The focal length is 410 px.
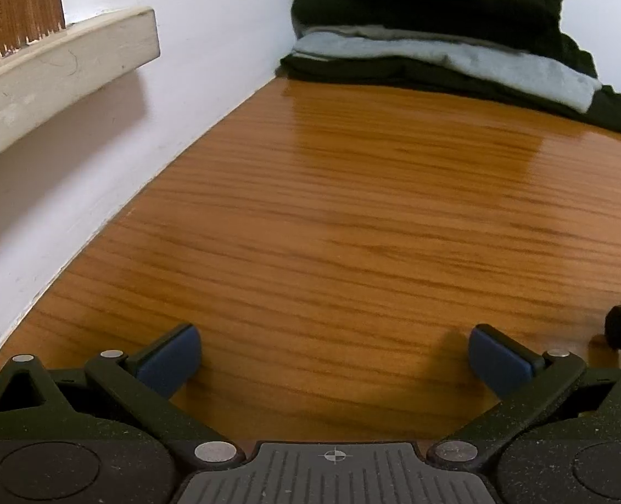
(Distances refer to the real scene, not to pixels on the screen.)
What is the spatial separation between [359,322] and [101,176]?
155 mm

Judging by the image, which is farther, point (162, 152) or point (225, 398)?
point (162, 152)

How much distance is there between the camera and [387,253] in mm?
185

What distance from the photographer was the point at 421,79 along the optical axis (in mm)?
347

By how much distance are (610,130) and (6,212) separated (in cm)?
46.1

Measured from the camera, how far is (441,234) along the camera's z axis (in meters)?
0.19

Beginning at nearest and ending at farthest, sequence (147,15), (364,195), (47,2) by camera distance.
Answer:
(47,2) → (147,15) → (364,195)

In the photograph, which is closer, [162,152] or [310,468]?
[310,468]

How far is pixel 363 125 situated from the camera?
0.29 metres

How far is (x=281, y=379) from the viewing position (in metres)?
0.14

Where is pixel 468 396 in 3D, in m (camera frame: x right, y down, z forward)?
(0.054, 0.051, 0.127)

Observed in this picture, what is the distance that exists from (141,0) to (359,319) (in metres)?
0.21

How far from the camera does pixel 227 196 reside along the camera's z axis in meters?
0.22

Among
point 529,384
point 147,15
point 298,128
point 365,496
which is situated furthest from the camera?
point 298,128

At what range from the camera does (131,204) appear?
22.2 cm

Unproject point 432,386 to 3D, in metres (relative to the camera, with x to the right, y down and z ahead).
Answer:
(0.042, 0.048, 0.132)

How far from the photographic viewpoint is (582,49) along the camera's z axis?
50.9 cm

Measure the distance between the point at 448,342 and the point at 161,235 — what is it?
146 millimetres

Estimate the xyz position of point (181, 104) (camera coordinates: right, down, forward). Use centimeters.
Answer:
(-9.0, -9.9, 25.5)

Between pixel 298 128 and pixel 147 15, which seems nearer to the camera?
pixel 147 15

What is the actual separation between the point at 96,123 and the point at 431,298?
187 millimetres

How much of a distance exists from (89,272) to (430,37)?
0.38 metres

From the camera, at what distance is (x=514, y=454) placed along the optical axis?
54mm
